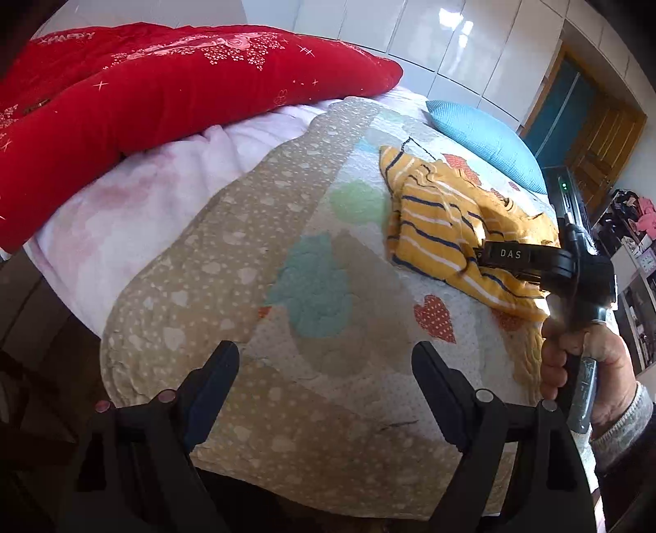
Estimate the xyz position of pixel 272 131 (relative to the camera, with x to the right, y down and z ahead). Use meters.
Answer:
(-0.083, -0.227, 0.349)

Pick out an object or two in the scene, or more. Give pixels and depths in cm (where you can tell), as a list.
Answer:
- patterned quilt (254, 263): 17.8 cm
- wooden door (607, 135)
- red pillow (164, 82)

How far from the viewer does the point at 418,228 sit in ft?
0.72

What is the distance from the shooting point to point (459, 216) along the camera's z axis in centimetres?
25.4

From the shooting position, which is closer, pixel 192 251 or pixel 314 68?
pixel 192 251

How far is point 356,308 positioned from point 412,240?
0.08 meters

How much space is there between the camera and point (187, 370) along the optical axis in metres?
0.13

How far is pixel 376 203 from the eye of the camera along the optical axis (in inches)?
11.06

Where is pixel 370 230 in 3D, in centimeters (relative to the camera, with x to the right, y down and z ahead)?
(4.5, -4.3, 24.3)

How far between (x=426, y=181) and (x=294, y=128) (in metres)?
0.23

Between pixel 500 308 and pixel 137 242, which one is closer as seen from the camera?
pixel 137 242

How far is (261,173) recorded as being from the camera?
0.26 metres

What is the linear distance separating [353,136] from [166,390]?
43.2cm

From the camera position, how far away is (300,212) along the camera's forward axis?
230 millimetres

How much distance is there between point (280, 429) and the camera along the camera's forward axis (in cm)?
13.0

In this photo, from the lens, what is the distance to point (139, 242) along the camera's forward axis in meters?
0.17

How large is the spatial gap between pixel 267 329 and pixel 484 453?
13.3cm

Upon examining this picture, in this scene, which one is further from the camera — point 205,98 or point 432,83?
point 432,83
